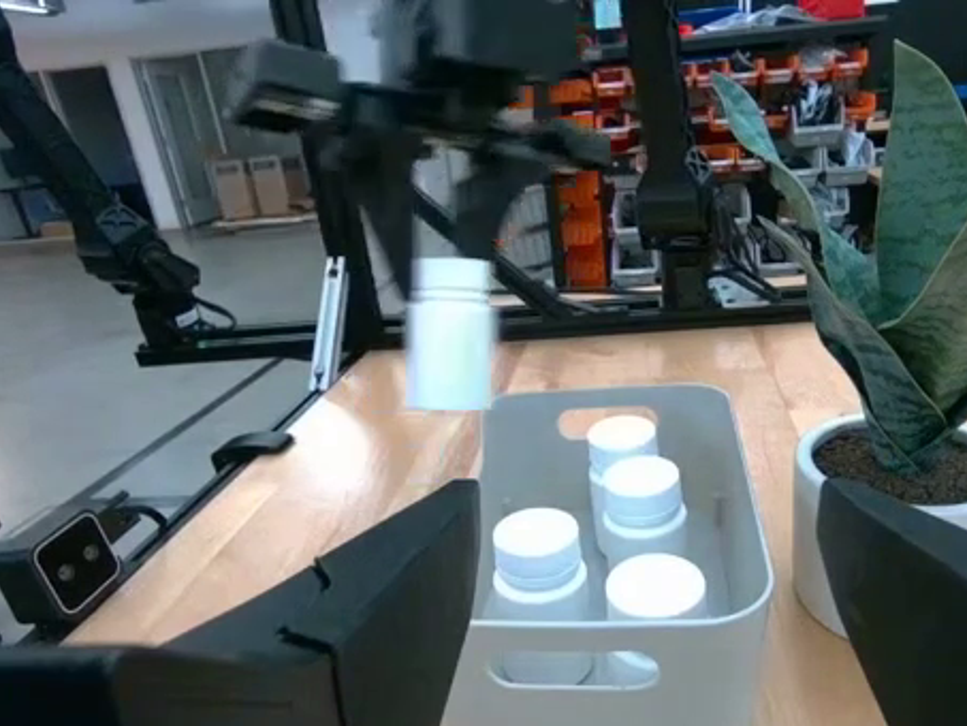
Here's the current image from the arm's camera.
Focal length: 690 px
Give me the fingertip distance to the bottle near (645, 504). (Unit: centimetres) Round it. about 20 centimetres
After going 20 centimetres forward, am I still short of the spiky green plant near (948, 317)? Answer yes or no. no
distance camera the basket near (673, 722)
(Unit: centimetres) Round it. about 24 centimetres
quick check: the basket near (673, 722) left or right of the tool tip right
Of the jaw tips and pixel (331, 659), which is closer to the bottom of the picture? pixel (331, 659)
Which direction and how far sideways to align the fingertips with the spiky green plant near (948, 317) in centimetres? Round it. right by 12 centimetres
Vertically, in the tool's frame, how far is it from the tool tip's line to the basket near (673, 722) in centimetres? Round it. down by 14 centimetres
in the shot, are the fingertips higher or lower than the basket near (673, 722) higher
